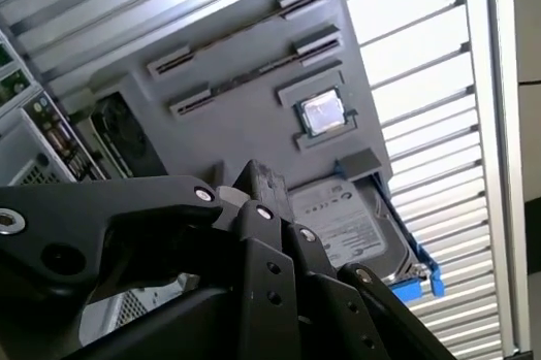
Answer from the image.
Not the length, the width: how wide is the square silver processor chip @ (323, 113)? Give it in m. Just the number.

0.033

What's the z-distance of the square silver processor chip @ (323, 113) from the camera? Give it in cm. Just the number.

34.6

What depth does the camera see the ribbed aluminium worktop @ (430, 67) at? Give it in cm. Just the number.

34.8

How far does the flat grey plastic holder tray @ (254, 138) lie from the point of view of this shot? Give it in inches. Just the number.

14.5

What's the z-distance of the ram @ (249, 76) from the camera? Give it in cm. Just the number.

33.5

